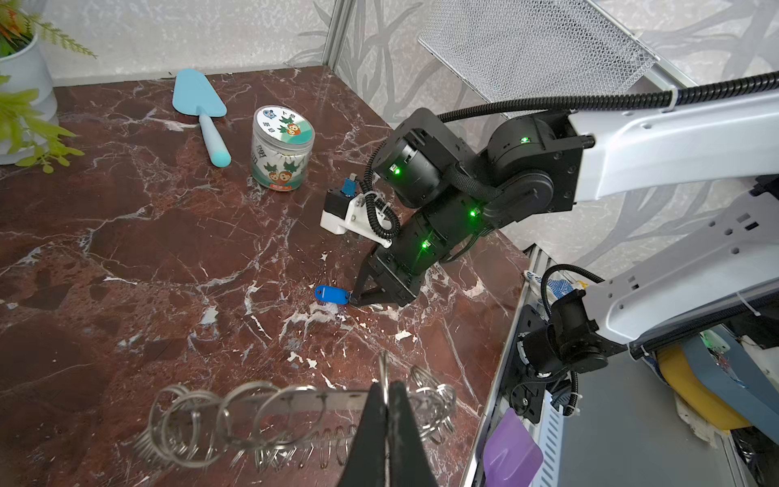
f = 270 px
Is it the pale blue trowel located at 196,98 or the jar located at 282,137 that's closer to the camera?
jar
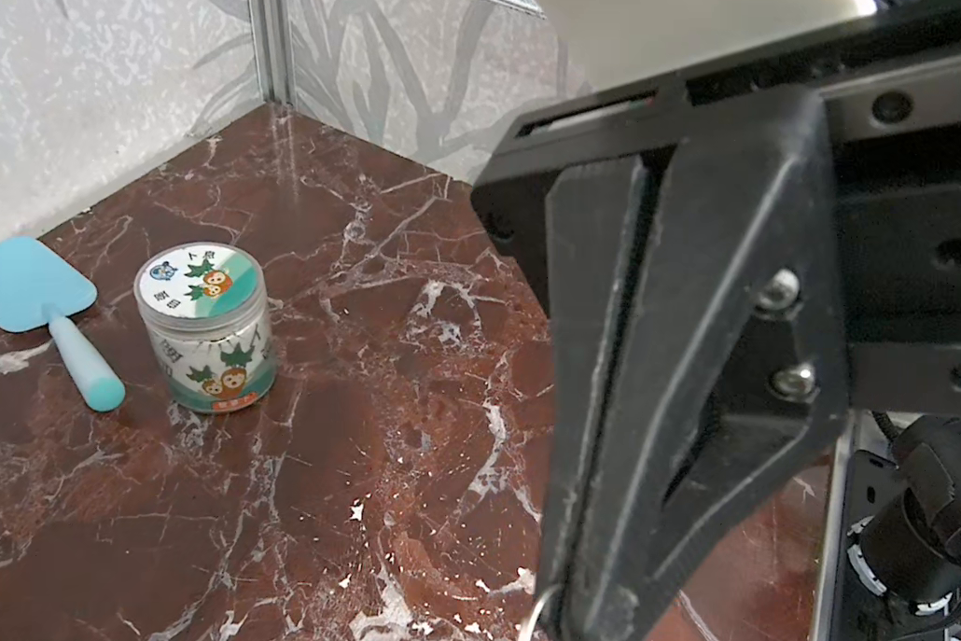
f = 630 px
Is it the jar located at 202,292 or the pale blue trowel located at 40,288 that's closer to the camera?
jar
